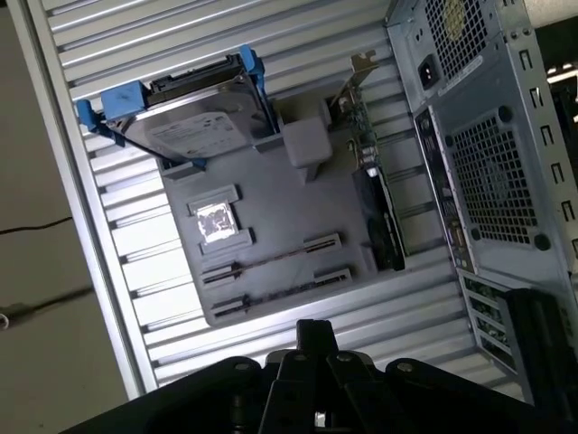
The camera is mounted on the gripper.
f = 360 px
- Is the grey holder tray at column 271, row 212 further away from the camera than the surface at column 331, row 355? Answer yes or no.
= Yes.
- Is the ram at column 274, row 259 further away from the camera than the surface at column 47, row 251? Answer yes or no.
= No.
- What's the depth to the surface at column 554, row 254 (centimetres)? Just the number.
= 20.8
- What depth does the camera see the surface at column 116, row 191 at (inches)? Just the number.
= 15.1
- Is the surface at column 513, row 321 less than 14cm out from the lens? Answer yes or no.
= No.
